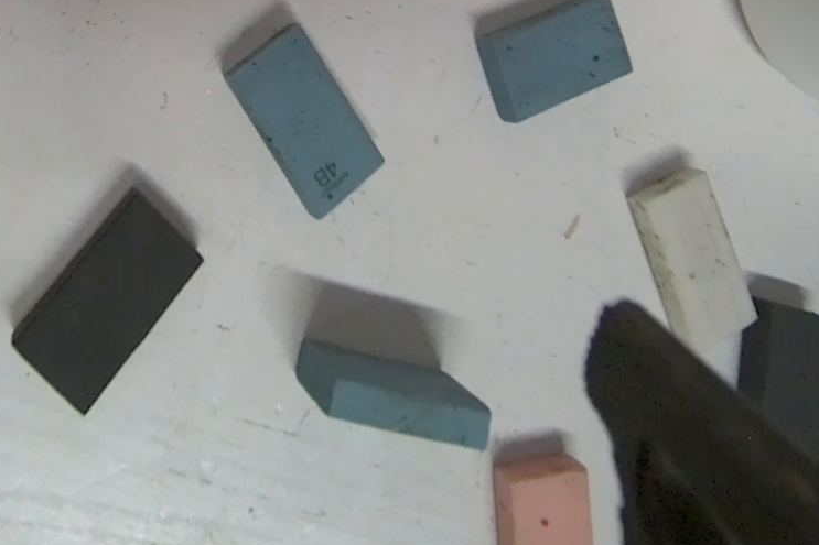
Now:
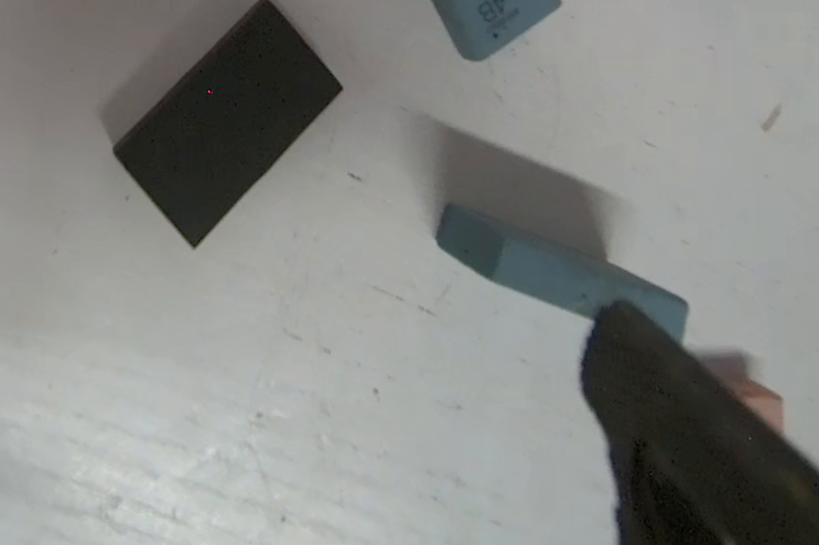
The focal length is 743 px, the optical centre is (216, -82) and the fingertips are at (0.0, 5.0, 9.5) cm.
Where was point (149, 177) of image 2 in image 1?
[41, 359]
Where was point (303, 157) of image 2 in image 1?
[178, 317]
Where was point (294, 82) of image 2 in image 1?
[162, 257]
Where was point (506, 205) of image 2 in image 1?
[351, 335]
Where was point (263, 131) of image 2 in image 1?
[140, 302]
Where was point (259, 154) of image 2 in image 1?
[137, 323]
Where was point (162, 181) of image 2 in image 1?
[53, 359]
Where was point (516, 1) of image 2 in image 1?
[345, 165]
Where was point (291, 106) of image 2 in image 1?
[162, 277]
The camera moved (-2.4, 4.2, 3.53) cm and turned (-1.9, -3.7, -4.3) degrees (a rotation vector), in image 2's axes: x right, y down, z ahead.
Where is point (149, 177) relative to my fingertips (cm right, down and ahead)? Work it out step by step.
Same point in image 1: (41, 359)
Lens distortion: small, but non-square pixels can throw off triangulation
Depth ≈ 15.1 cm
Right of the camera ≈ -1.4 cm
Down from the camera ≈ 4.9 cm
Offset = (right, down, depth) - fingertips = (-1.4, 4.9, 15.1) - (0.0, 5.0, 9.5) = (-1.4, -0.1, 5.6) cm
Would closing now pinch that exact spot? no
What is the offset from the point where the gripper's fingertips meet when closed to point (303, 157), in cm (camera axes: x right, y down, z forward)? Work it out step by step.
Same point in image 1: (178, 317)
Lens distortion: small, but non-square pixels can throw off triangulation
Depth ≈ 16.6 cm
Right of the camera ≈ 1.9 cm
Down from the camera ≈ 5.0 cm
Offset = (right, down, depth) - fingertips = (1.9, 5.0, 16.6) - (0.0, 5.0, 9.5) = (1.9, 0.0, 7.1) cm
Would closing now pinch that exact spot? no
